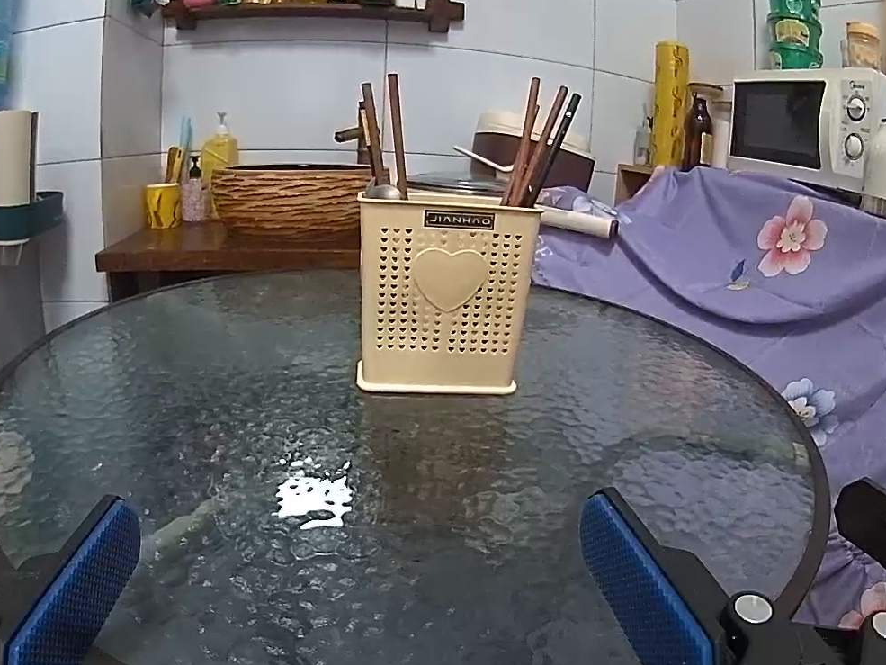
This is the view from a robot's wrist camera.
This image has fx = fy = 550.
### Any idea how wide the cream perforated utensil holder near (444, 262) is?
Looks like 13.0 centimeters.

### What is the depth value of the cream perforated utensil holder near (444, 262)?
That's 41.0 centimeters.

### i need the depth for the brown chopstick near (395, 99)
Approximately 37.9 centimeters.

